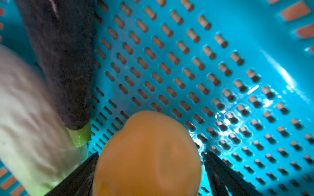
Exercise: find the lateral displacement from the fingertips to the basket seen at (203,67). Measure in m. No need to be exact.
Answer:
About 0.04 metres to the right, I think.
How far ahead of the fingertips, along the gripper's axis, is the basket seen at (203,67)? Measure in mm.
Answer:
Something like 15 millimetres.
